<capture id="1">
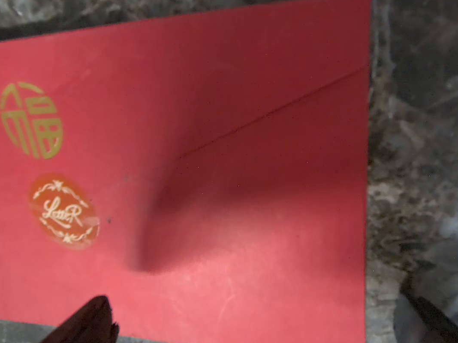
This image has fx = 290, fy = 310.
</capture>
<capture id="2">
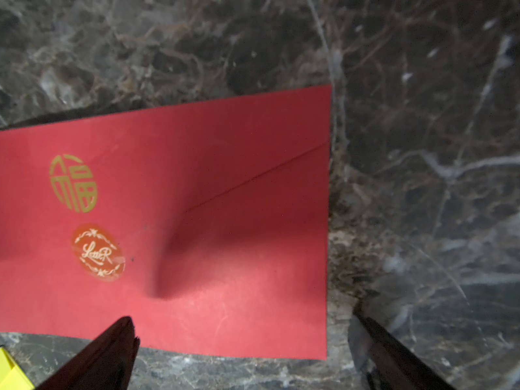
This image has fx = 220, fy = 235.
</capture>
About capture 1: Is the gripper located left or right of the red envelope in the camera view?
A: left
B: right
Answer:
B
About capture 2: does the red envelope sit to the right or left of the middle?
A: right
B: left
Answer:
B
